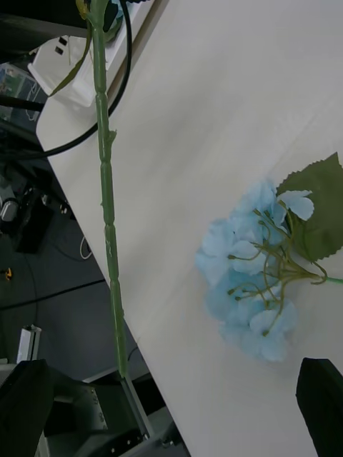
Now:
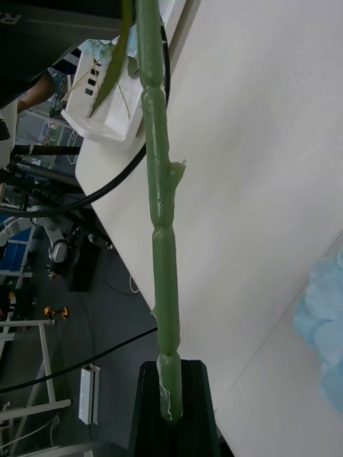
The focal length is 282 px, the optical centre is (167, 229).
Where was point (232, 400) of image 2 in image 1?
[153, 330]
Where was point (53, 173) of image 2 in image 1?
[11, 126]
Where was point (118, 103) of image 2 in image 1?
[87, 68]
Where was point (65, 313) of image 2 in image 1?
[9, 274]
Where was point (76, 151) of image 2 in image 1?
[39, 108]
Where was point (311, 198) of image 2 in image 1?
[230, 179]
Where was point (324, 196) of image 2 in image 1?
[238, 179]
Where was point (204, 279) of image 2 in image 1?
[144, 237]
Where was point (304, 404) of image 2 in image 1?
[201, 328]
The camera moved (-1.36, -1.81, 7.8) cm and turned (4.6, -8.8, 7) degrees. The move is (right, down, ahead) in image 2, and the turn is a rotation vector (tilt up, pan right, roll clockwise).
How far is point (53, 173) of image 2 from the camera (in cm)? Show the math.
Same point in image 1: (11, 126)
Lens distortion: small
Without the rotation = (11, 126) rotated by (-4.6, 8.8, -7) degrees = (57, 172)
Disparity in x = 57 − 53 = 4 px, too small to triangulate
Depth ≈ 115.3 cm
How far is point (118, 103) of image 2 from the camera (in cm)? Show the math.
Same point in image 1: (87, 68)
Lens distortion: small
Without the rotation = (87, 68) rotated by (-4.6, 8.8, -7) degrees = (118, 109)
Disparity in y = 109 − 103 = 6 px, too small to triangulate
Depth ≈ 73.8 cm
